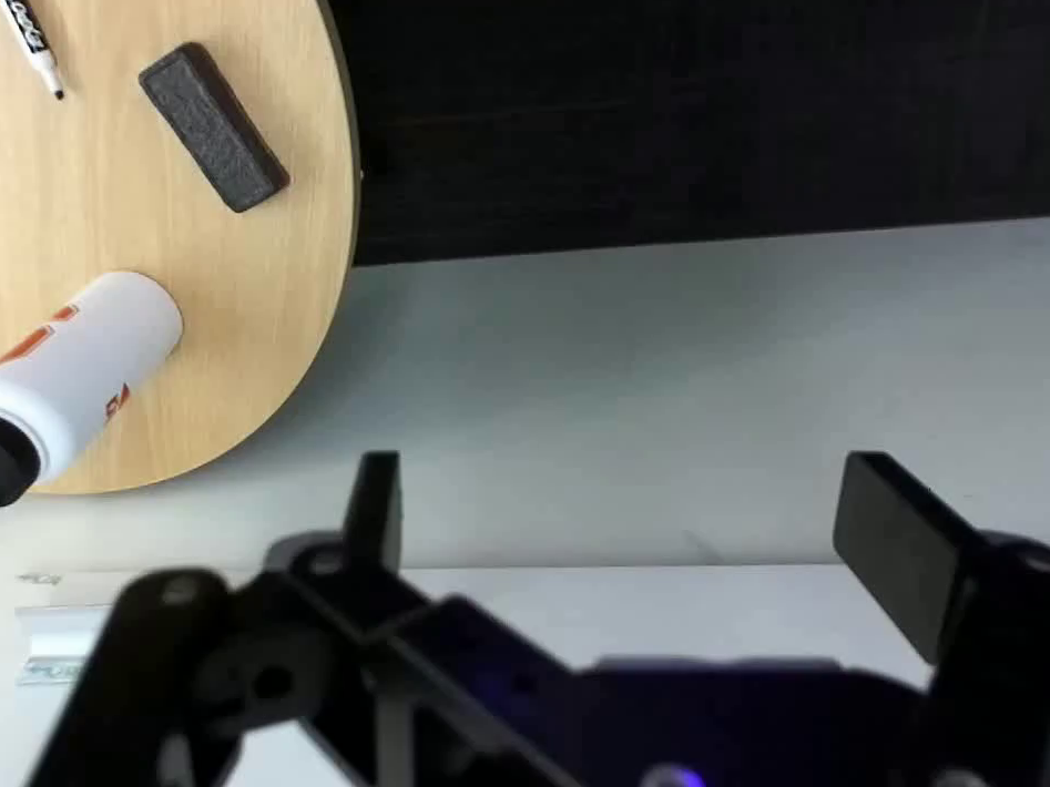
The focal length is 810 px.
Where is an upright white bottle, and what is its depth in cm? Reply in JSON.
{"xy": [82, 367], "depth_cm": 63.4}
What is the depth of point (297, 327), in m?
0.74
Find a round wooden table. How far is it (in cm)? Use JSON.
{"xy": [38, 200], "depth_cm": 70.0}
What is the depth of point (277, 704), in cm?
11.6
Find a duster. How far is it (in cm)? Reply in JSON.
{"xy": [214, 126], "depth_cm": 62.4}
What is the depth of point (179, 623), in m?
0.10
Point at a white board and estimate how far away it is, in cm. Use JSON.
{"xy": [613, 610], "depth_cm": 64.6}
